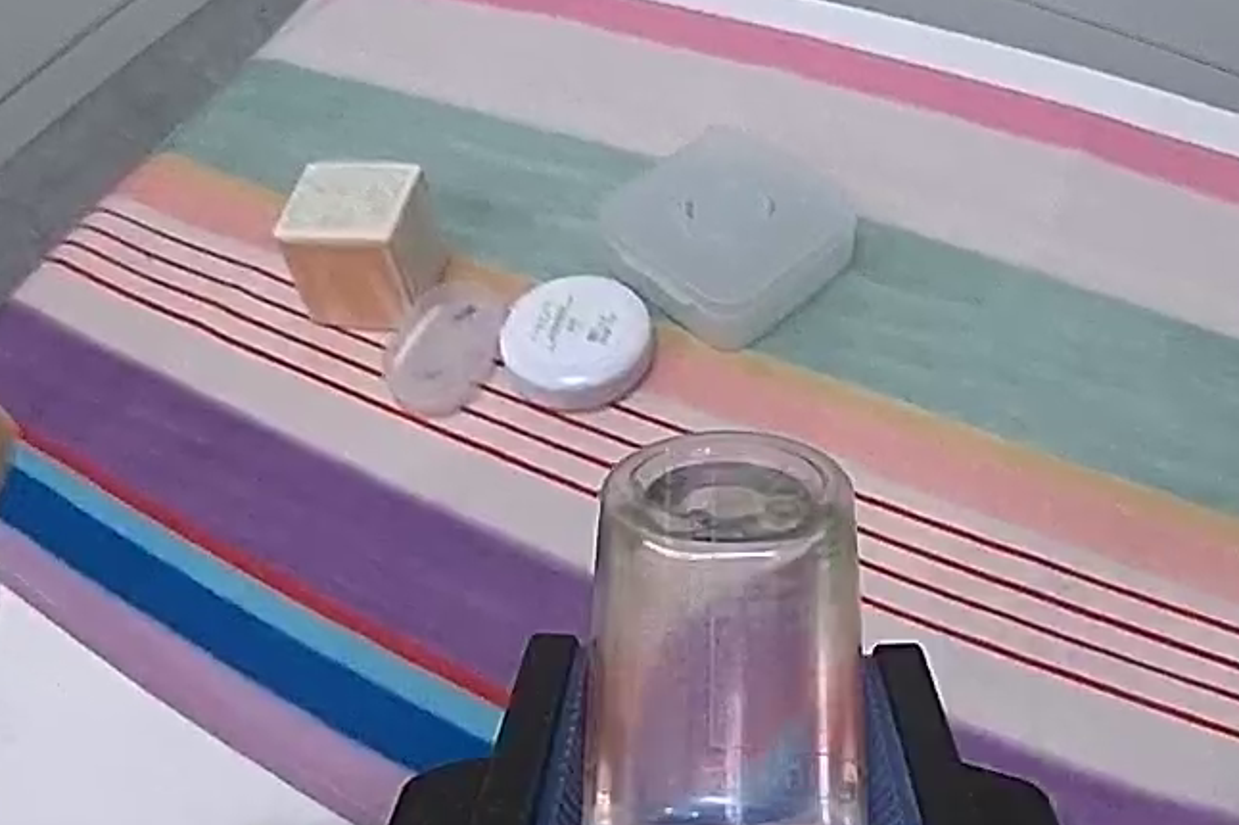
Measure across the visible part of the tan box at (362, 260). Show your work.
Physical size ≈ 6.6 cm
Endpoints: (362, 162), (362, 329)
Size in the image = 329 - 162 = 167 px
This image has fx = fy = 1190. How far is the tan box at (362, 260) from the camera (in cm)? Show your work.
Depth = focal length · physical size / size in the image = 1190 · 6.6 / 167 = 47.0 cm
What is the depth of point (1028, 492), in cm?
40.4
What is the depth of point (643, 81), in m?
0.56
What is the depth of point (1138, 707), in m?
0.35
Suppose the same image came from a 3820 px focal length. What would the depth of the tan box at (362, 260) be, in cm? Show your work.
Depth = focal length · physical size / size in the image = 3820 · 6.6 / 167 = 151.0 cm
